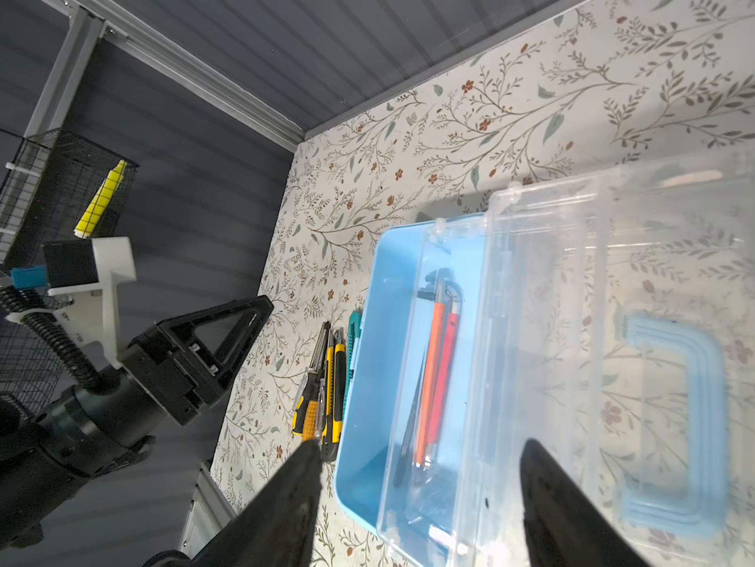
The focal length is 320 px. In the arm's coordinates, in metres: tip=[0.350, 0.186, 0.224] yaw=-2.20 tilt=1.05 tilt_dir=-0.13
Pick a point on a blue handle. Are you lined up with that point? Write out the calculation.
Blue handle: at (708, 422)
Where the gripper would land if it went straight down: (592, 432)
Offset right in the image ≈ 0.072 m
Offset up in the image ≈ 0.007 m
Image right, in the arm's axes = (cos(yaw), sin(yaw)) = (cos(-2.20), sin(-2.20)) = (-0.589, -0.808)
Image up, in the arm's axes = (-sin(yaw), cos(yaw)) = (0.808, -0.589)
Move = offset right · image right + offset up · image up = 0.072 · (-0.589, -0.808) + 0.007 · (0.808, -0.589) = (-0.037, -0.062) m
Target = tip + move = (0.350, 0.186) + (-0.037, -0.062) = (0.313, 0.124) m
Distance to move = √((-0.037)² + (-0.062)²) = 0.072 m
Lined up (within 0.02 m)? 0.072 ≥ 0.02, so no
